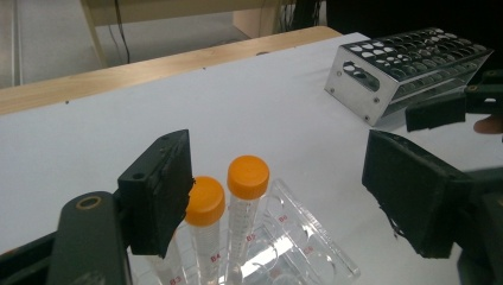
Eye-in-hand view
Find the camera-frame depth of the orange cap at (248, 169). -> The depth is 128 millimeters.
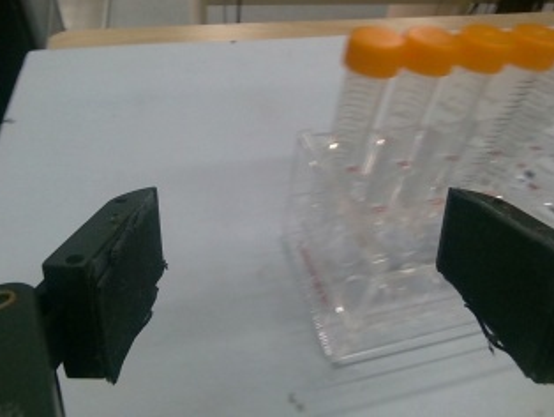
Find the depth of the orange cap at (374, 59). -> The depth is 130 millimeters.
